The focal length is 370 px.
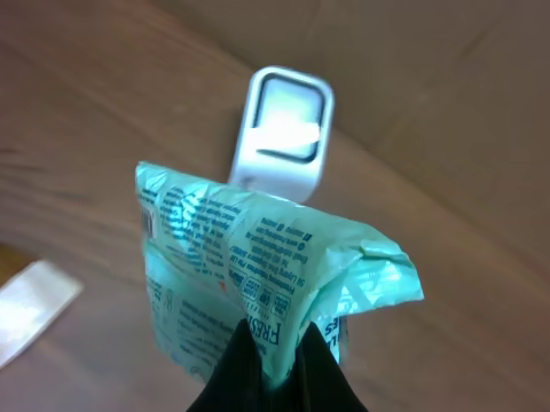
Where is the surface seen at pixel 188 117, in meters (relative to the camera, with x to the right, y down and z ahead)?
(-0.099, -0.102, 0.430)

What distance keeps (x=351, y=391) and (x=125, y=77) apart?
445 millimetres

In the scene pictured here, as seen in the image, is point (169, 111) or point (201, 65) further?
point (201, 65)

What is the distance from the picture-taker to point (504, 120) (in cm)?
36.8

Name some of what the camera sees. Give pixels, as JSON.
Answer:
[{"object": "green packet", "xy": [253, 286]}]

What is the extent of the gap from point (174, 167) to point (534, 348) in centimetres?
48.5

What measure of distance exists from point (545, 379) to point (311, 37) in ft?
1.618

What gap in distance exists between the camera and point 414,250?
0.449 m

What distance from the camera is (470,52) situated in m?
0.334

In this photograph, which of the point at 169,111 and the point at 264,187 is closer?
the point at 264,187

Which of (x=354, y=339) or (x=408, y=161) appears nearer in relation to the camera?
(x=354, y=339)

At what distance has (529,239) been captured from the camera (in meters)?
0.459

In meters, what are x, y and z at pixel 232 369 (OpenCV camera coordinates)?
(-0.008, 0.030, 0.068)

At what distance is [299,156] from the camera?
1.210ft

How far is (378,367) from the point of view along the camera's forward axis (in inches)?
15.10

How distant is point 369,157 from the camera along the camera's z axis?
48.0cm

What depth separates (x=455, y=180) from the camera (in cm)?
45.3

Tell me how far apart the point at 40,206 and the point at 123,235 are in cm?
7.8
